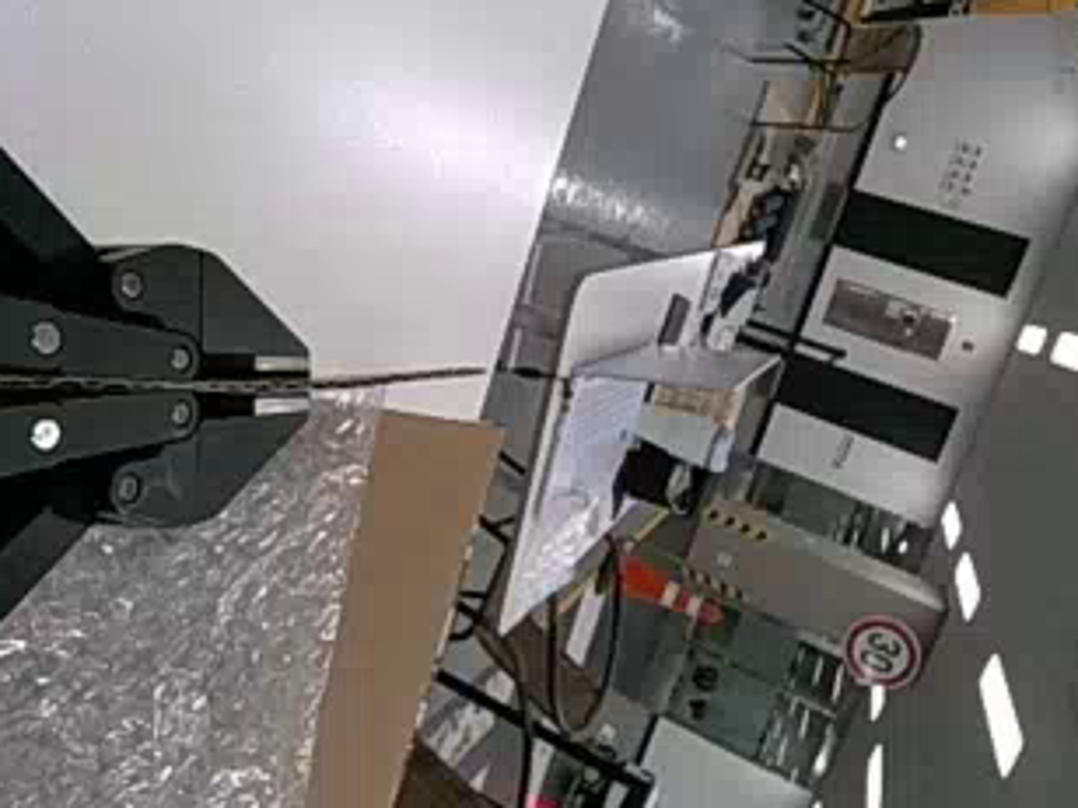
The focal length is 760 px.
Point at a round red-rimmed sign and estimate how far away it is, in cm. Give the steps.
Location: (883, 645)
Edges: (849, 646), (921, 657)
Apparent span = sqrt((921 - 849)^2 + (657 - 646)^2) = 73 px
Physical span: about 42.4 cm
Distance = focal length * physical span / apparent span = 760 * 42.4 / 73 = 441.4 cm
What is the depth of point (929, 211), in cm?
921.1
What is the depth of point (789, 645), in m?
10.293
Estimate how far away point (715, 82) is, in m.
3.477
